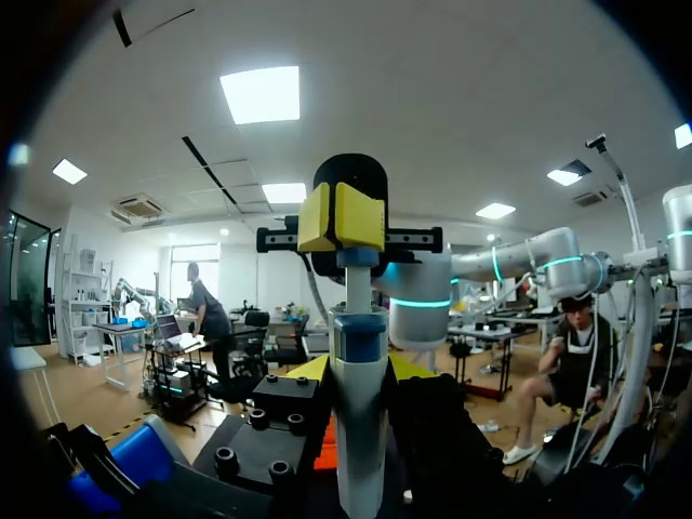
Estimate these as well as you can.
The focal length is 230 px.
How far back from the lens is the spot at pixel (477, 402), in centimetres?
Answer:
184.3 centimetres
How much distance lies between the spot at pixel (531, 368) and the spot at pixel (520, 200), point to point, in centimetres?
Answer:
279.1 centimetres
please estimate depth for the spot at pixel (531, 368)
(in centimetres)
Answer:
235.4 centimetres
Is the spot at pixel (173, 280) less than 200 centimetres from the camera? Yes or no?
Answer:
No
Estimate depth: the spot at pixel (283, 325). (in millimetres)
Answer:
3640 millimetres
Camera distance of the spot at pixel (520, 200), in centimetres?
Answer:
317.9 centimetres
